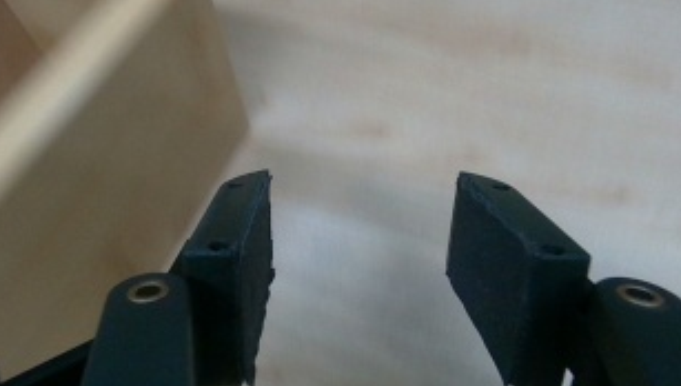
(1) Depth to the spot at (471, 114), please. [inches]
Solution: 7.3 in
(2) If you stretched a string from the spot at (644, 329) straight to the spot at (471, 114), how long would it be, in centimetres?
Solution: 13.1 cm
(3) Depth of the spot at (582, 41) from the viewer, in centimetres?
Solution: 20.2 cm
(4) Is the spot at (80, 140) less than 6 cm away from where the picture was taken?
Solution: No
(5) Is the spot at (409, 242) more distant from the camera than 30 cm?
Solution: No
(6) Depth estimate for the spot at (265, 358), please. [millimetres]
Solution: 141 mm
